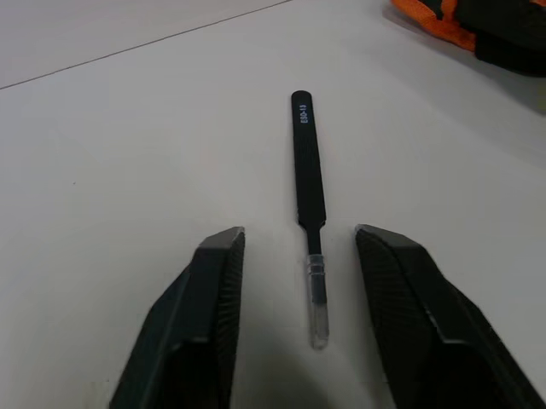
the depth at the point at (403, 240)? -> About 7.9 centimeters
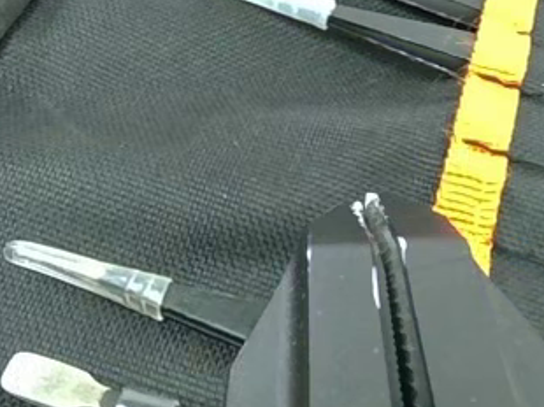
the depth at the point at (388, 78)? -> About 12.6 centimeters
